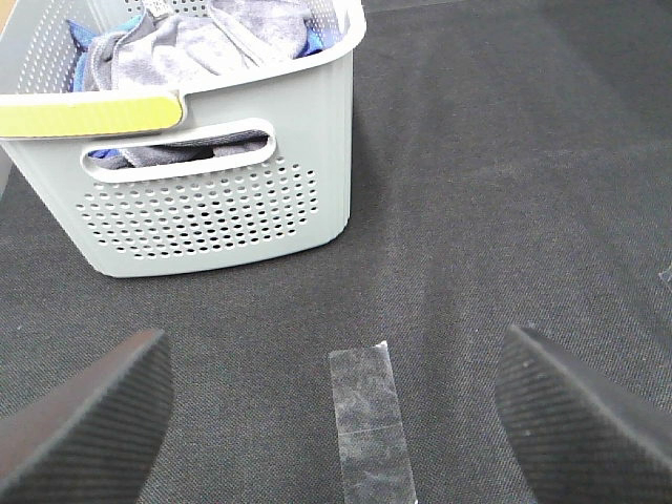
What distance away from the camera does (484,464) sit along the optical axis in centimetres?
33.7

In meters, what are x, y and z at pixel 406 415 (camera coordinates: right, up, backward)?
(0.050, -0.128, -0.359)

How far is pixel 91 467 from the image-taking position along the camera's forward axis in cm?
8.4

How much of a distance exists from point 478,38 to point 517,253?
348mm

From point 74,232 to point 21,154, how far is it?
83 millimetres

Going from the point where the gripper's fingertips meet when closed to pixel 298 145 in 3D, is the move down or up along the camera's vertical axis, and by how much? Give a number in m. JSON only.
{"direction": "up", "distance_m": 0.090}

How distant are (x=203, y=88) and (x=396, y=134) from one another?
0.965 ft

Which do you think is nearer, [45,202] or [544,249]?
[45,202]

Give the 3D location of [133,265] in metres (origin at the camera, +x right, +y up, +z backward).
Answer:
(-0.162, -0.029, -0.422)

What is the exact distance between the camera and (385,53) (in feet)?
2.157

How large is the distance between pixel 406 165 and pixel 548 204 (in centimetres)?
13.7

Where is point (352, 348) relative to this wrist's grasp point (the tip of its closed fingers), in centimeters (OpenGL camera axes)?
(1.4, -5.9, -27.3)

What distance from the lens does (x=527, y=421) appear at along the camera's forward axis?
0.107m

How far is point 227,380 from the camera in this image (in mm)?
381

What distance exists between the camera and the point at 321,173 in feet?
1.277

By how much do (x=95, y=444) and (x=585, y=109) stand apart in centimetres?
59.8

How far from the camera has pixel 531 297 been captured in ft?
1.364

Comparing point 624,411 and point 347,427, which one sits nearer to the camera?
point 624,411

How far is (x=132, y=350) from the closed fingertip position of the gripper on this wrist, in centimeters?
4.4

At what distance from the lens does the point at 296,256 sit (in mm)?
452

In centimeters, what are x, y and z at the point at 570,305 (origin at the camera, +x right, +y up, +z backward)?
(18.6, -6.0, -41.0)

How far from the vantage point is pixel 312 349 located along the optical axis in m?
0.394

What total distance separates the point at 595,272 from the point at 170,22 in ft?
1.552

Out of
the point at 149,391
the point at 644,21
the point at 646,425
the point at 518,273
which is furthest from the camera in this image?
the point at 644,21

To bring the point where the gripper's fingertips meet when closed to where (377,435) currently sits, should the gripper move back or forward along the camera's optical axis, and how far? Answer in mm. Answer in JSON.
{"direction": "forward", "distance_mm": 230}

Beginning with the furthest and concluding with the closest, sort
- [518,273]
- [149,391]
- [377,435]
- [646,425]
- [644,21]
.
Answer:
[644,21] > [518,273] > [377,435] > [149,391] > [646,425]
